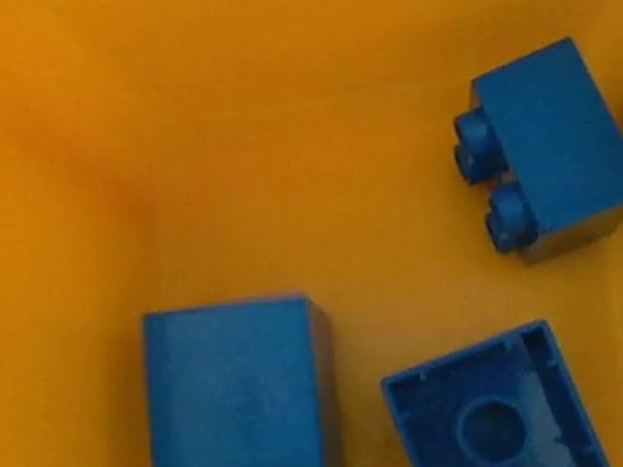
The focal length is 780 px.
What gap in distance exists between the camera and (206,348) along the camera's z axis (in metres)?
0.14

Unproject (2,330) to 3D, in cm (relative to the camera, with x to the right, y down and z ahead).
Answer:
(-4.6, 1.4, 11.2)

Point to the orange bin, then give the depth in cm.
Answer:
(22, 225), 12.2 cm

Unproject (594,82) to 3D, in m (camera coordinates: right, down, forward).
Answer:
(0.053, -0.028, 0.155)

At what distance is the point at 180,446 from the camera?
0.439 feet

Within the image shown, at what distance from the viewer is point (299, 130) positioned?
0.18 meters

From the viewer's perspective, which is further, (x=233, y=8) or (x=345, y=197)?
(x=345, y=197)

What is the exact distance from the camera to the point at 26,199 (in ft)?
0.41

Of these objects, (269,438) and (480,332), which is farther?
(480,332)

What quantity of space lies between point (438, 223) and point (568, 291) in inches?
1.17

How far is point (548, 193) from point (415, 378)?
0.04 meters

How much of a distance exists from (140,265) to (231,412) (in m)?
0.05

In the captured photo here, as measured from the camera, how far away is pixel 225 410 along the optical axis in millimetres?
135

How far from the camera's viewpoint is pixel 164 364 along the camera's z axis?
5.43 inches

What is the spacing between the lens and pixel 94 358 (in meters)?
0.14

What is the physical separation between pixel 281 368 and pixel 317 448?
0.01 metres

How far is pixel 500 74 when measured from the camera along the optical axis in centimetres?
14.6

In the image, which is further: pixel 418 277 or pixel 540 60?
pixel 418 277
